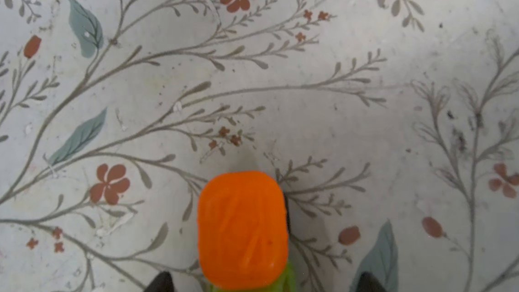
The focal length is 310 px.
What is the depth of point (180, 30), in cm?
13.4
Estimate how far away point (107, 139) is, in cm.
12.5
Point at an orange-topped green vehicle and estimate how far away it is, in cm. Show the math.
Location: (243, 205)
Endpoints: (199, 260), (287, 249)
Size in the image = sqrt((287 - 199)^2 + (260 - 249)^2) = 89 px
True size: about 2.5 cm
Depth = focal length * true size / size in the image = 310 * 2.5 / 89 = 8.7 cm
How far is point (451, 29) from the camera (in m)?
0.130
